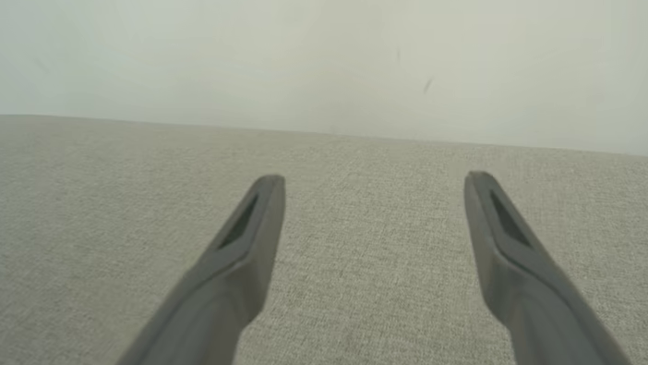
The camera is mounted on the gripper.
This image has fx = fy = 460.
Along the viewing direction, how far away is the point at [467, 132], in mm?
501 mm
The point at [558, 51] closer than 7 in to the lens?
No
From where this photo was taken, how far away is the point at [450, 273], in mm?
203 mm
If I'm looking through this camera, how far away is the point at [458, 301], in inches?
7.4 in
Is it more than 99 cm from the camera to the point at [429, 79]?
No
